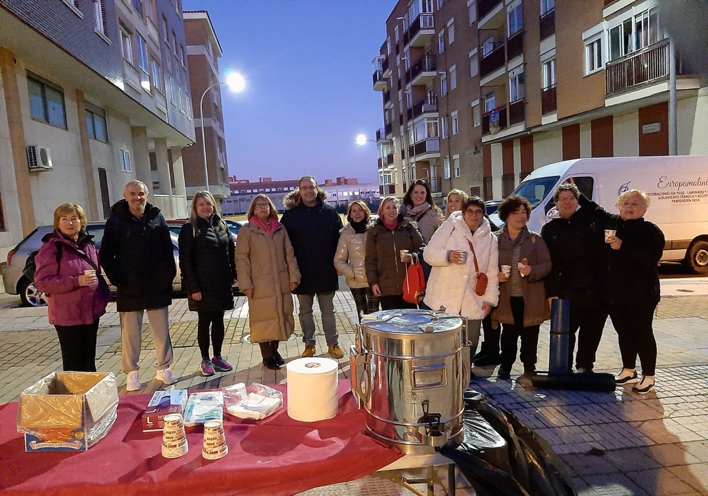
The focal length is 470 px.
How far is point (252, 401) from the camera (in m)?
2.376
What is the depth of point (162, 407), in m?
2.211
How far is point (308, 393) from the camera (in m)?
2.201
